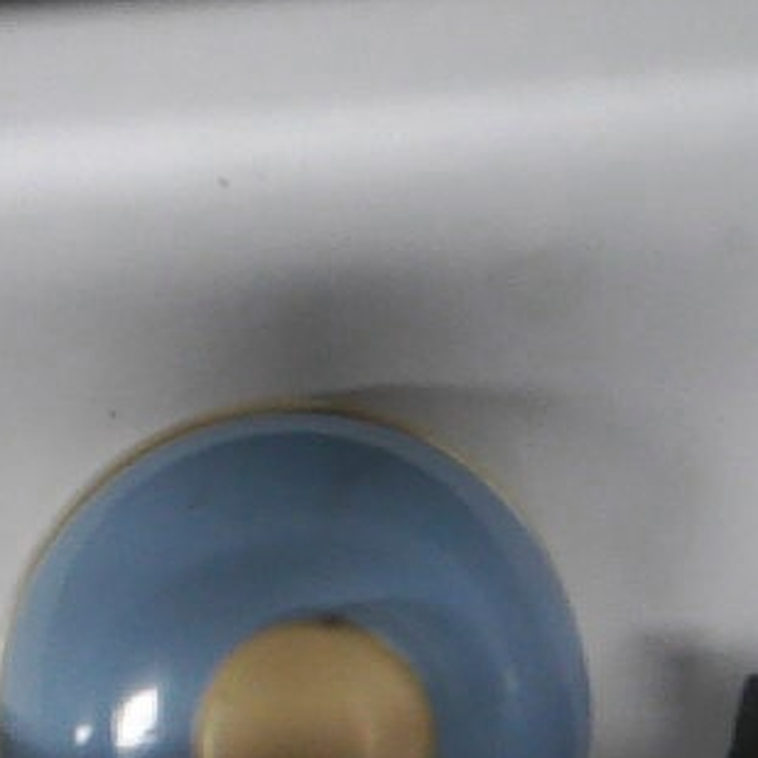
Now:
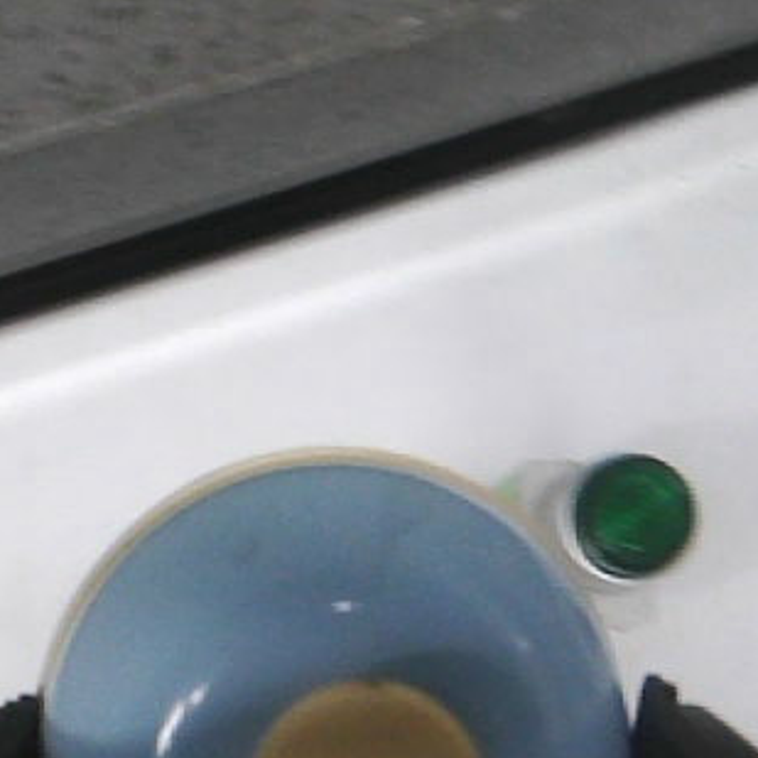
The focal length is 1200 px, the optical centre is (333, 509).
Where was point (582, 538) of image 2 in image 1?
out of view
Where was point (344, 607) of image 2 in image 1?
moved
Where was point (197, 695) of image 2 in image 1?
moved
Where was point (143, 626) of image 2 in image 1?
moved
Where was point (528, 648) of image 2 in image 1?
moved
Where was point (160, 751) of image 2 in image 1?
moved
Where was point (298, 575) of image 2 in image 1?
moved
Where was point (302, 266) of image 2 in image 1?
out of view
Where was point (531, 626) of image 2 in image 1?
moved
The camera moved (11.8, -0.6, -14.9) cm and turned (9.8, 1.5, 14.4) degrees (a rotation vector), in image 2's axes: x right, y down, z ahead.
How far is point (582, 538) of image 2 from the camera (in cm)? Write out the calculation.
In image 1: out of view, so can't triangulate
Depth by eye ≈ 23.0 cm
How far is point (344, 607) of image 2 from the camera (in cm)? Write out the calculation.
In image 1: it moved, so can't triangulate
Depth by eye ≈ 10.1 cm
